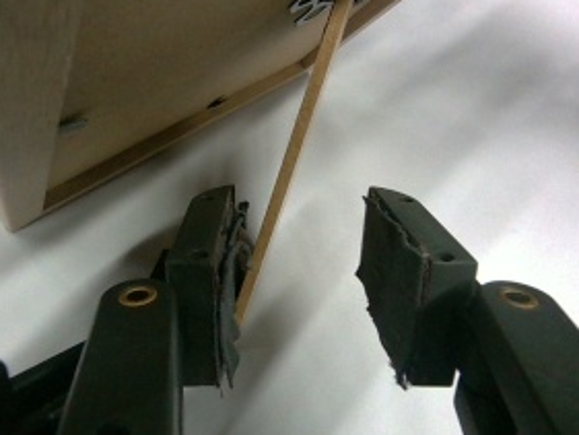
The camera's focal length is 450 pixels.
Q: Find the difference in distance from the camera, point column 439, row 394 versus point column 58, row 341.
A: 20 millimeters.
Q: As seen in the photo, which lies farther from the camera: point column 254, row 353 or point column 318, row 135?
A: Point column 318, row 135.
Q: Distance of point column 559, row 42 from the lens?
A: 240 millimeters.
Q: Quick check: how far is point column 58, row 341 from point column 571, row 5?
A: 308 millimeters.
